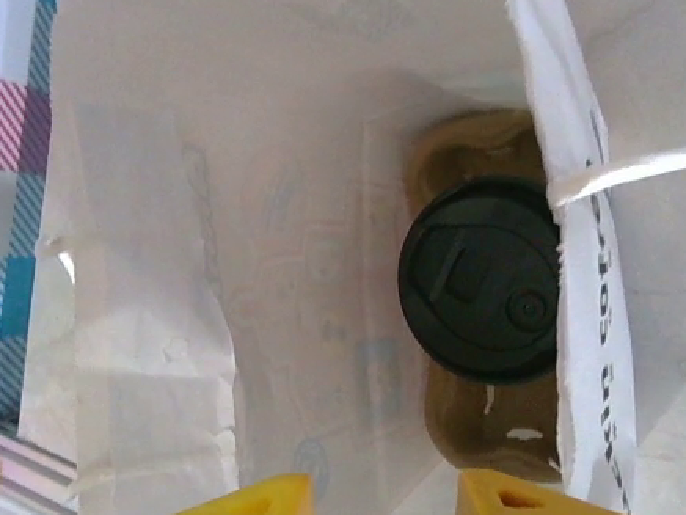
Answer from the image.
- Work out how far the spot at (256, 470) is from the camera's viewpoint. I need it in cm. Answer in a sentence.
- Relative to the camera, the spot at (256, 470) sits at a depth of 21.9 cm.
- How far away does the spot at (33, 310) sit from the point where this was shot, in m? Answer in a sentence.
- From where the picture was taken, the spot at (33, 310) is about 0.613 m away.
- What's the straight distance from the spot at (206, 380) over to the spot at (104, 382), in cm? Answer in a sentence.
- The straight-line distance between the spot at (206, 380) and the spot at (104, 382) is 2.9 cm.
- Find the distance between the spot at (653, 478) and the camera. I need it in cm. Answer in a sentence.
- Measured from the camera, the spot at (653, 478) is 35.7 cm away.
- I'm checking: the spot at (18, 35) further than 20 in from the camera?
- Yes.
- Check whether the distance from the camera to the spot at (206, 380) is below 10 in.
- Yes.
